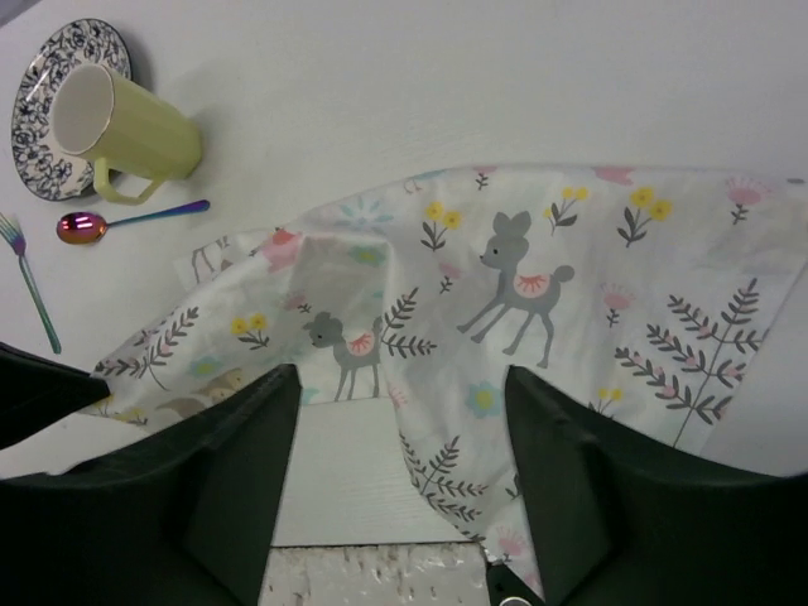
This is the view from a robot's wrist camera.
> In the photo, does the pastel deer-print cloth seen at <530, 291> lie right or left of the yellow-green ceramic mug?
right
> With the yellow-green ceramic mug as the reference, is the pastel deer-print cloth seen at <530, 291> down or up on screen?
down
